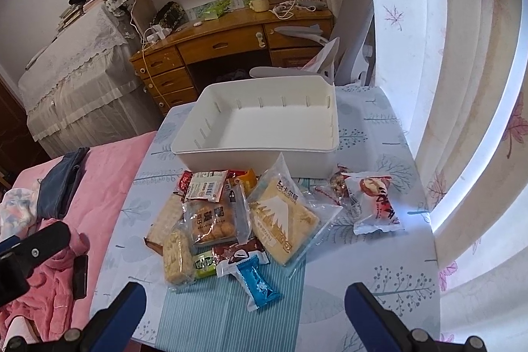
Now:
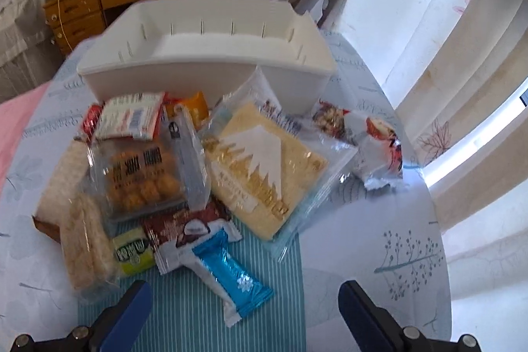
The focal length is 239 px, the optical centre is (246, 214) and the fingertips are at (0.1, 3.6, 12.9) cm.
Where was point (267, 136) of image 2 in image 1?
[281, 202]
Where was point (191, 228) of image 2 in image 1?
[238, 254]
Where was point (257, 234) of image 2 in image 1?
[276, 260]
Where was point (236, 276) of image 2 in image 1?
[256, 282]
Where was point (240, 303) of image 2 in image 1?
[257, 298]
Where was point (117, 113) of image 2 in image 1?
[199, 183]
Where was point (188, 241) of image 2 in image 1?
[236, 261]
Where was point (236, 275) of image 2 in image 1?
[257, 282]
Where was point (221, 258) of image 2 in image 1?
[250, 272]
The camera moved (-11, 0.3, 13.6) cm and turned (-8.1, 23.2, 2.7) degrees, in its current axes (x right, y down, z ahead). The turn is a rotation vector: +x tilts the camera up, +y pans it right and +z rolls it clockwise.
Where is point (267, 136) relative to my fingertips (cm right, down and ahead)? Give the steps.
Same point in image 1: (281, 202)
Lens distortion: small
Without the rotation = (281, 202) rotated by (8.1, -23.2, -2.7) degrees = (181, 167)
Disparity in x = 181 - 267 = -86 px
Pixels from centre = 181 - 246 = -65 px
Depth = (focal length * move right - pixels from centre * move ahead) / disparity = (239 * (-11) - (-65) * 13.6) / (-86) = (-2629 - (-884)) / (-86) = -1745 / (-86) = 20.3 cm
Right of the camera: about 1.9 cm
Down from the camera: about -6.9 cm
Offset = (right, down, depth) - fingertips = (1.9, -6.9, 20.3) - (0.1, 3.6, 12.9) = (1.8, -10.5, 7.4) cm
Would closing now pinch that exact spot? no
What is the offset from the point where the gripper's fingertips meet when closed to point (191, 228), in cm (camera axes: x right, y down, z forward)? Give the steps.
Same point in image 1: (238, 254)
Lens distortion: small
Without the rotation = (238, 254) rotated by (8.1, -23.2, -2.7) degrees = (136, 224)
Disparity in x = 136 - 191 = -55 px
Pixels from centre = 136 - 246 = -110 px
Depth = (focal length * move right - pixels from centre * move ahead) / disparity = (239 * (-11) - (-110) * 13.6) / (-55) = (-2629 - (-1496)) / (-55) = -1133 / (-55) = 20.6 cm
Right of the camera = (x - centre x) * depth / focal length = (191 - 246) * 20.6 / 239 = -4.7 cm
Down from the camera = (y - centre y) * depth / focal length = (228 - 214) * 20.6 / 239 = 1.2 cm
Offset = (right, down, depth) - fingertips = (-4.7, 1.2, 20.6) - (0.1, 3.6, 12.9) = (-4.8, -2.4, 7.7) cm
Would closing now pinch that exact spot? no
